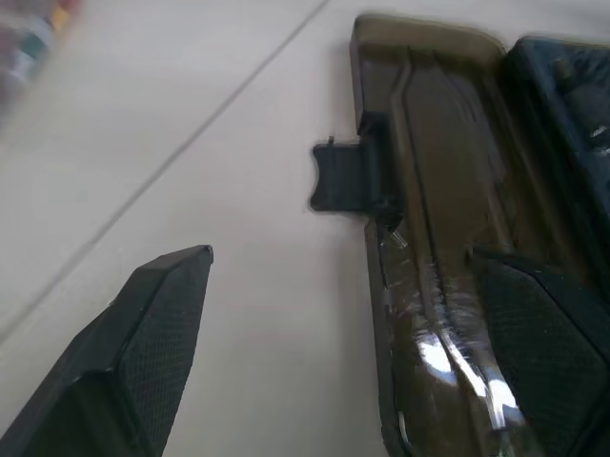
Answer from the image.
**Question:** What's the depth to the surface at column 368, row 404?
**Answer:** 11.3 centimeters

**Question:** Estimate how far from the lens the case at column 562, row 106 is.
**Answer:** 16.8 centimeters

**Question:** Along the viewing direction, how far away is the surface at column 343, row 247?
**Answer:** 14.3 centimeters

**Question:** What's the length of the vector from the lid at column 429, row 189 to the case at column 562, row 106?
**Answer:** 7.7 centimeters

